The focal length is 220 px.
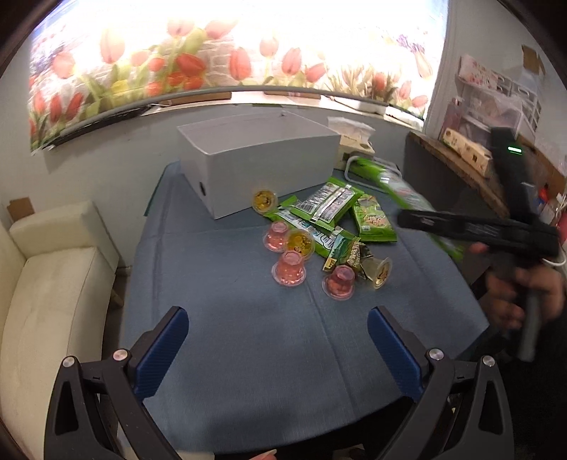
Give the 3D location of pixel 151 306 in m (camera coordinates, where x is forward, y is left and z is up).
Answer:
(0.239, 0.167, -0.080)

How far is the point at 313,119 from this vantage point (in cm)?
60.4

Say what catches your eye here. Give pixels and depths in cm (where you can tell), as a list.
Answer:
- cream sofa (53,283)
- cluttered wooden shelf (460,159)
- white box (262,177): 36.0 cm
- packet (404,194): 18.8 cm

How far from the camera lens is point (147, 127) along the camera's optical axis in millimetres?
492

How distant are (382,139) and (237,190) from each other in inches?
25.57

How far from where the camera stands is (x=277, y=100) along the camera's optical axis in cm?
58.7

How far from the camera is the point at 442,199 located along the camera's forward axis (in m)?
1.011

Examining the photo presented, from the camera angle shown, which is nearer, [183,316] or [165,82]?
[183,316]

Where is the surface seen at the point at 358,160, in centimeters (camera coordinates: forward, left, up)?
(45.5, -18.0, 19.6)

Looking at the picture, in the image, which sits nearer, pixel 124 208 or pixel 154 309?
pixel 154 309

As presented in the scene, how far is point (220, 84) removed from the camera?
0.450 m

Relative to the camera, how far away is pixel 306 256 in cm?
30.9

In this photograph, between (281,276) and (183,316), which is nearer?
(183,316)

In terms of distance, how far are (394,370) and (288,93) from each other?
2.833ft

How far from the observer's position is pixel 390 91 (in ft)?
1.886

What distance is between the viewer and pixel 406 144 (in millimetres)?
719

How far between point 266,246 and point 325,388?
0.215 metres

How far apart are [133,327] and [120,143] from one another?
0.593m
